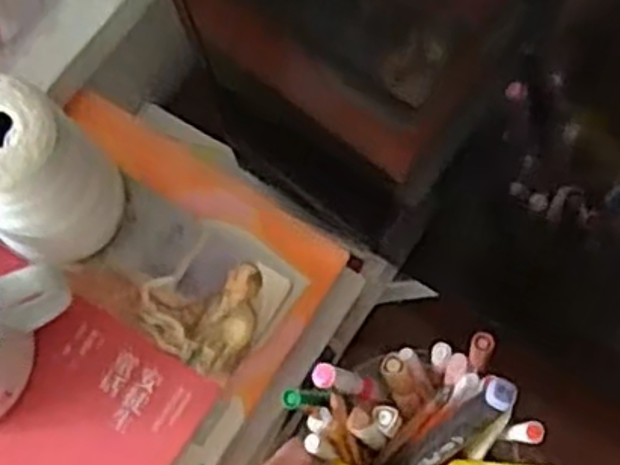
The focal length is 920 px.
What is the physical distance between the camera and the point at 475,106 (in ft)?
1.820

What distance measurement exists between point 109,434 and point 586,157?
0.296 metres

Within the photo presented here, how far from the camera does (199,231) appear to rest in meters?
0.488

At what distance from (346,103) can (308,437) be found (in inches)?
7.20

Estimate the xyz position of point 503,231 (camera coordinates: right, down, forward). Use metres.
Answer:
(0.136, -0.001, 0.635)

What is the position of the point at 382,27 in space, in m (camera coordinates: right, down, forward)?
(0.042, -0.115, 0.518)

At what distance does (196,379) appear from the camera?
46.8 cm

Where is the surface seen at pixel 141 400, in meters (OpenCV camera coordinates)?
(-0.082, 0.083, 0.466)

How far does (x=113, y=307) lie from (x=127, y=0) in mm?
160

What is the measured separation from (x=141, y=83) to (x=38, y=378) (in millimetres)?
258

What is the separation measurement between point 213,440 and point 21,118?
0.623 feet

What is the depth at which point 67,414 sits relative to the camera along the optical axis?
46.7cm

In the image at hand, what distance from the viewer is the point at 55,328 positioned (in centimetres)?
46.9

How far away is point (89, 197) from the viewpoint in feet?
1.450

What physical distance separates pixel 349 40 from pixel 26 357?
0.779ft

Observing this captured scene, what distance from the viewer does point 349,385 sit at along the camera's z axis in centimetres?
46.5

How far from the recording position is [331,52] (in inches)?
20.36

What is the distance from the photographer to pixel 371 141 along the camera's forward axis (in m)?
0.511
